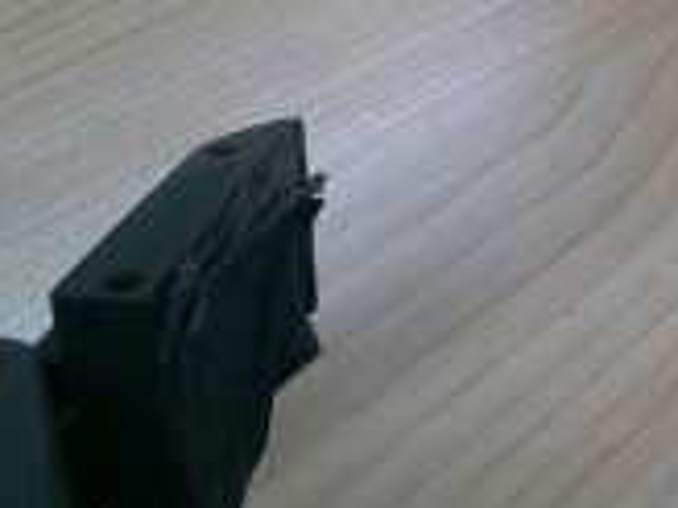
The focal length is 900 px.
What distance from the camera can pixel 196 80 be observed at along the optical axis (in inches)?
5.95

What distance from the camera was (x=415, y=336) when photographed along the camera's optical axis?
5.60 inches

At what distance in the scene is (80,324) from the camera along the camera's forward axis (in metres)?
0.07

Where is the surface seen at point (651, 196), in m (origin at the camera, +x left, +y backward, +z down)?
(-0.055, -0.151, -0.010)

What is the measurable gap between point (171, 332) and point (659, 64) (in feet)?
0.39

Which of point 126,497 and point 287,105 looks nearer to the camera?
point 126,497

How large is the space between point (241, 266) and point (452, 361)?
0.07 metres

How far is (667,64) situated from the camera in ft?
0.52

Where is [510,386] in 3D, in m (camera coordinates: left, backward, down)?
(-0.027, -0.141, 0.021)

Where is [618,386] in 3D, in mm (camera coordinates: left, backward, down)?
(-45, -142, 22)

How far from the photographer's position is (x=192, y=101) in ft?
0.49

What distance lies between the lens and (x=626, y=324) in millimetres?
145

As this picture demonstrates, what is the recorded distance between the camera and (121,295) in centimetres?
7.1

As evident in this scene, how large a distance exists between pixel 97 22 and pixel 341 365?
6.8 cm

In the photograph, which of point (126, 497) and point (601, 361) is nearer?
point (126, 497)

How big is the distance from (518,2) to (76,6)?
0.07m

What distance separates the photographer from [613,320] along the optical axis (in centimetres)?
14.5

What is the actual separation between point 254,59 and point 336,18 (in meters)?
0.02

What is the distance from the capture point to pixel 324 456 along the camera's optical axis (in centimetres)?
13.7

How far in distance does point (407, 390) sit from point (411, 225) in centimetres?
2.6
